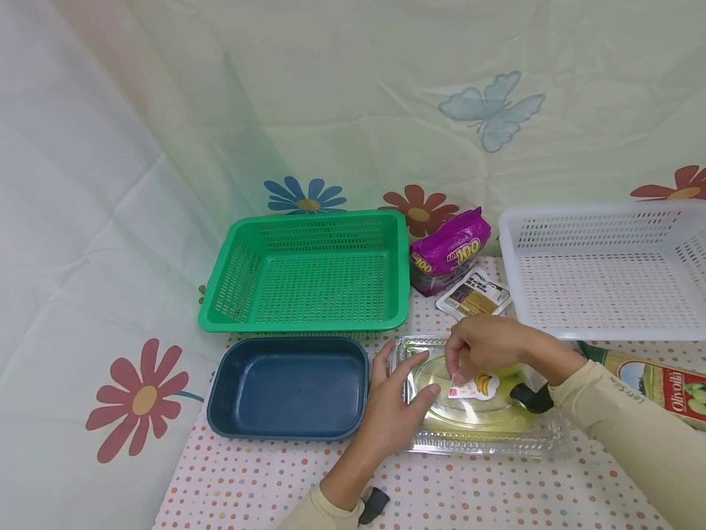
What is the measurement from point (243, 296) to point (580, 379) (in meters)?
0.58

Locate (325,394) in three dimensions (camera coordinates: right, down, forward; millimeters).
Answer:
(-45, 237, 577)

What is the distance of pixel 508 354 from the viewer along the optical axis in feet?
1.26

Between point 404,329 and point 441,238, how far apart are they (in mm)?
198

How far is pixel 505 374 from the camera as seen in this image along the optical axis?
0.52 metres

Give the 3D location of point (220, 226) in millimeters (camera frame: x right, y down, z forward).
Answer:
(-255, -82, 687)

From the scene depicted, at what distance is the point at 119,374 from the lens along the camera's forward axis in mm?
473

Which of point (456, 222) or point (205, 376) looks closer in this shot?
point (456, 222)

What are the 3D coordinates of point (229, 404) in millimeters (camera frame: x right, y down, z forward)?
(-199, 249, 573)

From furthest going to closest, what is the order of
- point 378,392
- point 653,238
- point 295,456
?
point 653,238, point 295,456, point 378,392

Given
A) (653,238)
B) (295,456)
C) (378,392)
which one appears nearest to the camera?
(378,392)

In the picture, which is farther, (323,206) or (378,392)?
(323,206)

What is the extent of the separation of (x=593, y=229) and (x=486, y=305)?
0.826 ft

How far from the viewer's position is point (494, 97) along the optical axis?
0.41m

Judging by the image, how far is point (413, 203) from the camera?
62.6cm

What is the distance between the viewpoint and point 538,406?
397mm

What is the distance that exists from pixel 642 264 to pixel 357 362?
54.6 centimetres

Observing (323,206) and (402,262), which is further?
(323,206)

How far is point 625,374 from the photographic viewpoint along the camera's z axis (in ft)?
1.61

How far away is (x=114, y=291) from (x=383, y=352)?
1.200 ft

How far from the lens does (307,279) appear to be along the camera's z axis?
0.73m

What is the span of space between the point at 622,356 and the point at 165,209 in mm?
733

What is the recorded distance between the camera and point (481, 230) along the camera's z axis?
558 millimetres
